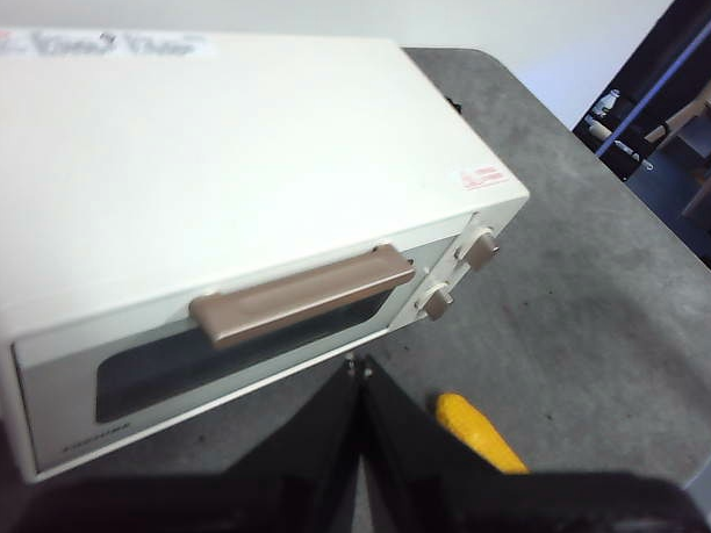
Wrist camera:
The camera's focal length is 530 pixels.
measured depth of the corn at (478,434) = 46 centimetres
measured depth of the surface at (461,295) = 62 centimetres
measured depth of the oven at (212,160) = 31 centimetres
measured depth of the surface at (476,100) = 95 centimetres
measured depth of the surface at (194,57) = 37 centimetres
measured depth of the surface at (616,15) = 130 centimetres
